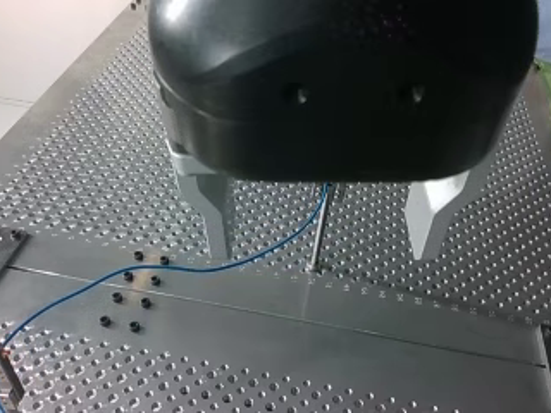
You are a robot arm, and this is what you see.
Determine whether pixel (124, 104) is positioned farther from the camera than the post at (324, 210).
Yes.
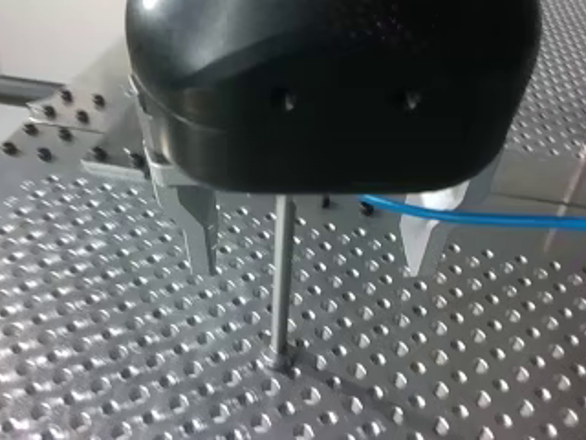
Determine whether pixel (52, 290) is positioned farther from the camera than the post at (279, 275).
Yes.
